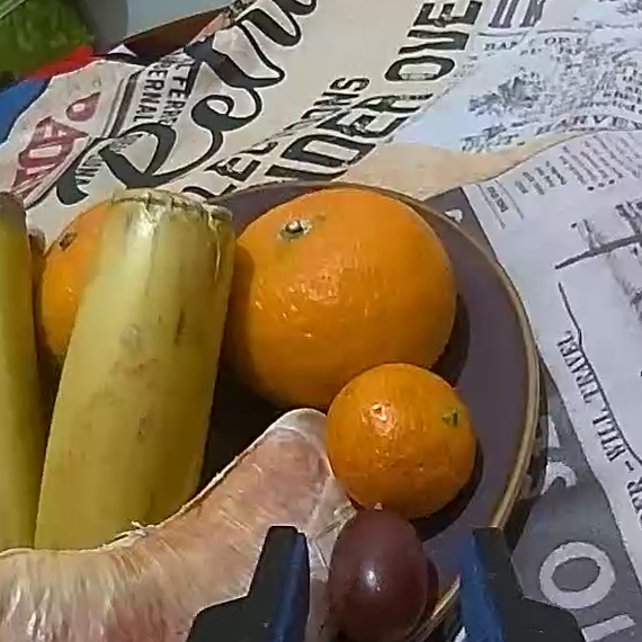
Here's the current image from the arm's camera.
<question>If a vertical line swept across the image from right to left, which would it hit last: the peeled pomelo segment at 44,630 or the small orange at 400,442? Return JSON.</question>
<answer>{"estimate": "the peeled pomelo segment"}</answer>
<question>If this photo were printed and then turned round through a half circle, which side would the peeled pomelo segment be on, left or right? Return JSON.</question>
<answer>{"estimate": "right"}</answer>
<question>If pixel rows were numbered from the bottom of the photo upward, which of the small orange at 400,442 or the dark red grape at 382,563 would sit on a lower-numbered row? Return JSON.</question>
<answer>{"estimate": "the dark red grape"}</answer>
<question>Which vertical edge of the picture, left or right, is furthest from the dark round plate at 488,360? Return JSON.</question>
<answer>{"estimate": "left"}</answer>
